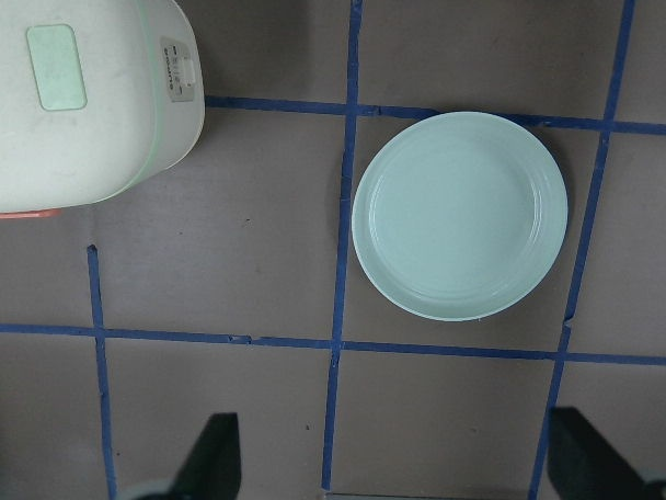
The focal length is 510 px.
**Question:** Would the hand remain short of the lid at x=77, y=99 following a 6.1cm forward move along its axis?
**Answer:** Yep.

**Question:** You're looking through the wrist camera. How would you move to aim straight at the lid at x=77, y=99 in cm? Use signs: + is right and down.
**Answer:** (-17, -12)

